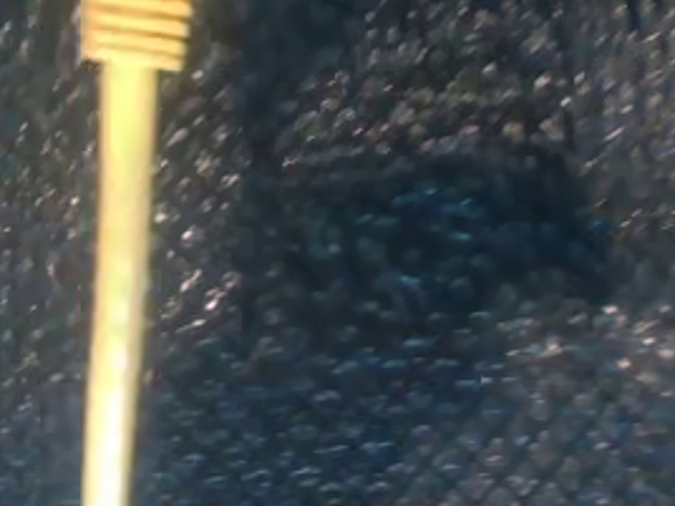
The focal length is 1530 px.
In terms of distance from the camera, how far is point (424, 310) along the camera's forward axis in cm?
41.1

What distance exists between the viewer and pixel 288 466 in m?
0.41

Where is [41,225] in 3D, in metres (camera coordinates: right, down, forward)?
(-0.080, -0.008, 0.421)

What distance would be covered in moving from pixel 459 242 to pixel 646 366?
0.195ft

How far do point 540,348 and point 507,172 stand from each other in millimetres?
48

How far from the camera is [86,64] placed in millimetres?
425

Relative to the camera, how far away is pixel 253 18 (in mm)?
423

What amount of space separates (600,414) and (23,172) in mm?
169

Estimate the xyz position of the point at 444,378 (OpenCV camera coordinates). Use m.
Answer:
(0.028, 0.034, 0.409)

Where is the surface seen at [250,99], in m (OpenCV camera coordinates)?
(-0.024, -0.042, 0.420)

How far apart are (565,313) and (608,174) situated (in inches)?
1.55

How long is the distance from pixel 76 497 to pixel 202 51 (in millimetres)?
124

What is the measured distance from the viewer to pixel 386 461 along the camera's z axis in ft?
1.34

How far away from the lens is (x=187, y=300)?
1.364ft

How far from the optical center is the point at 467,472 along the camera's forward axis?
1.330ft

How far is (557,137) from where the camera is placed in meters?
0.41

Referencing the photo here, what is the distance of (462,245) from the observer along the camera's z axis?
412mm

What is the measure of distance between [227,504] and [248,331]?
4.6 centimetres
